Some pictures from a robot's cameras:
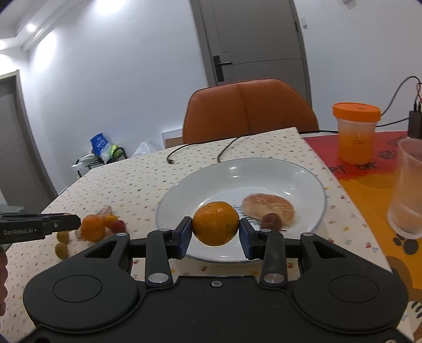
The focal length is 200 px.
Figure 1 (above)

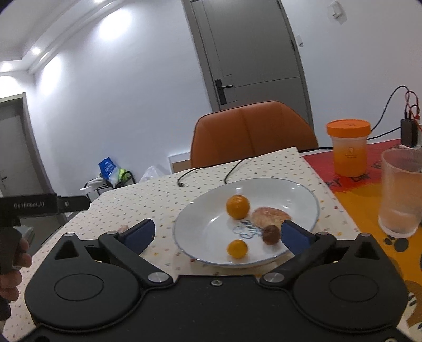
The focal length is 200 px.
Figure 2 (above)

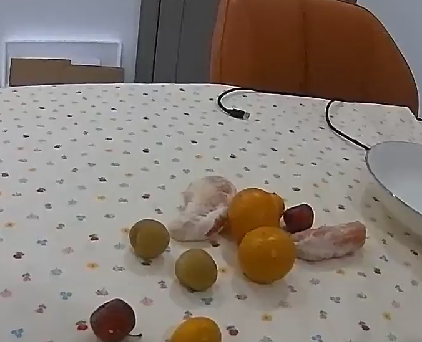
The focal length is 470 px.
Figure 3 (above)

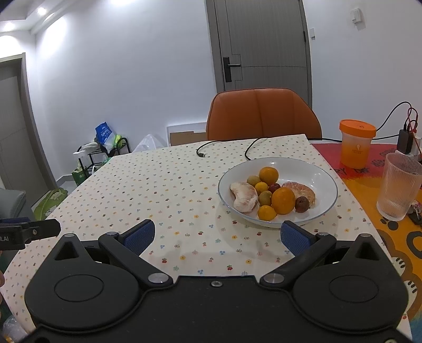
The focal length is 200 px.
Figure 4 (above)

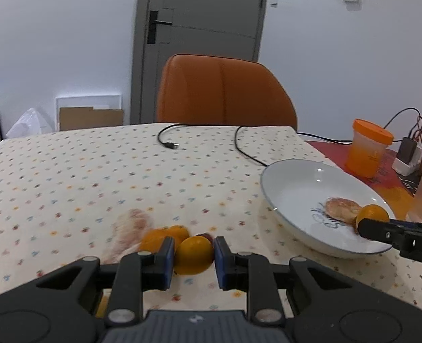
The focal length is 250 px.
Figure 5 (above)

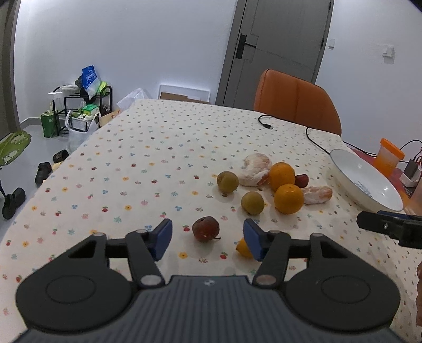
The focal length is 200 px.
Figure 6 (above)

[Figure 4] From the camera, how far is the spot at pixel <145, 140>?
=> about 1.752 m
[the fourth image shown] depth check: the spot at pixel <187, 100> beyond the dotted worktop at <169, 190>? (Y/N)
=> Y
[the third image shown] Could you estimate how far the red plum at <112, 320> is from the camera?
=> about 0.236 m
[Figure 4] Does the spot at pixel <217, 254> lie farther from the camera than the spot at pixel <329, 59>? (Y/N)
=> N
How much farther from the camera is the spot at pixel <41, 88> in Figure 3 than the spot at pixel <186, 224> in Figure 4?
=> 0.295 m
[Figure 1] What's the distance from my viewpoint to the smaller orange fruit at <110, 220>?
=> about 0.271 m
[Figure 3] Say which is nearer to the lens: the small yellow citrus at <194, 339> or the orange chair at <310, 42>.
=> the small yellow citrus
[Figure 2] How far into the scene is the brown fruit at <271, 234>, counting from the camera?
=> about 0.233 m
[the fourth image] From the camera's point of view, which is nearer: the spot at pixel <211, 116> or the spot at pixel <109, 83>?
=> the spot at pixel <211, 116>
